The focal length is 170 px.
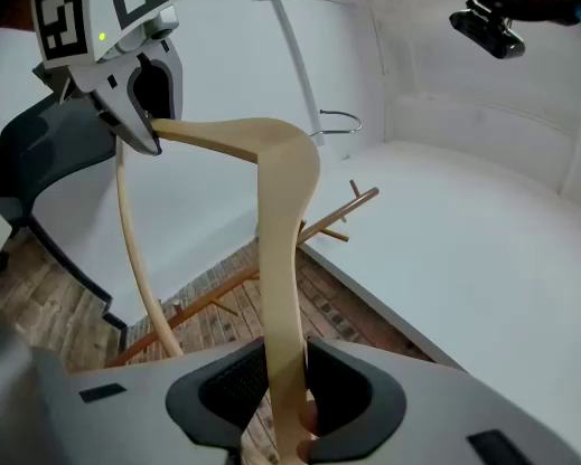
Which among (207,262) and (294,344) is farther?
(207,262)

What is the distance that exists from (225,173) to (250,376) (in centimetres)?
112.6

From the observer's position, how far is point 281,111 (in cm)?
105.7

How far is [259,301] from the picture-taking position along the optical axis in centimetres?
73.9

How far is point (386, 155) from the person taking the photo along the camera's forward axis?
49.11 inches

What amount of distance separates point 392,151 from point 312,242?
1.238 m

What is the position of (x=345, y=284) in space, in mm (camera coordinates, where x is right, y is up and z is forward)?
(210, -197, 605)

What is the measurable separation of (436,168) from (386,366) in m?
1.358

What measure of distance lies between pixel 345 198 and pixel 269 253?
0.898 m

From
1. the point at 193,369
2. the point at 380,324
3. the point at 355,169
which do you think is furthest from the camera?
the point at 355,169

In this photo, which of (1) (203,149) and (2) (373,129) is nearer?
(1) (203,149)

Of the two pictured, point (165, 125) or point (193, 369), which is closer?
point (193, 369)

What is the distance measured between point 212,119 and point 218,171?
32.8 cm

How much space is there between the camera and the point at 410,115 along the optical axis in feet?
4.069

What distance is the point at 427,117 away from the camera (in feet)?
3.671

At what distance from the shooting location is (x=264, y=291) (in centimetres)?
9.3

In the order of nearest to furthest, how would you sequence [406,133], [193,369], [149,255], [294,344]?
[193,369] < [294,344] < [149,255] < [406,133]

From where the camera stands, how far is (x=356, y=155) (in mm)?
1415

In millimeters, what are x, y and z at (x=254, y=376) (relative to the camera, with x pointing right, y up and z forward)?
(-20, -76, 71)

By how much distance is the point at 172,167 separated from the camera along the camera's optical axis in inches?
34.10

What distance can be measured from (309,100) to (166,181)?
110.8 centimetres

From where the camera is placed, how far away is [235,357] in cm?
7.0

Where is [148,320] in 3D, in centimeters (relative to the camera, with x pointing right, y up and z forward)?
(-96.1, -55.8, 84.6)
